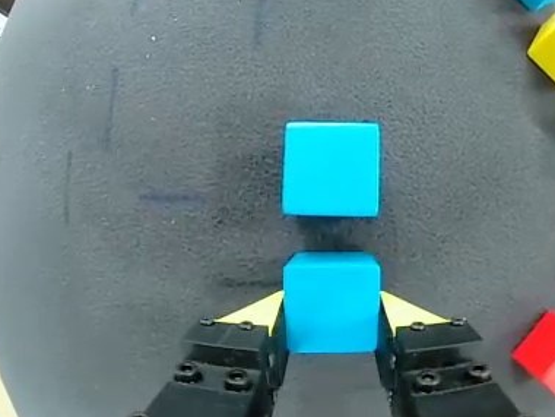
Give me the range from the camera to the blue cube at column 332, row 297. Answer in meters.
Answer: about 0.094 m
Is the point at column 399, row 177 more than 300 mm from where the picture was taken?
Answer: no
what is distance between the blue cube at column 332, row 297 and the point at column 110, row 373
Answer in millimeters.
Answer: about 153 mm
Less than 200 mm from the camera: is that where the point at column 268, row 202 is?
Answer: yes
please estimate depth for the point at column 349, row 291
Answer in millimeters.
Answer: about 93 mm
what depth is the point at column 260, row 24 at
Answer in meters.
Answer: about 0.129 m
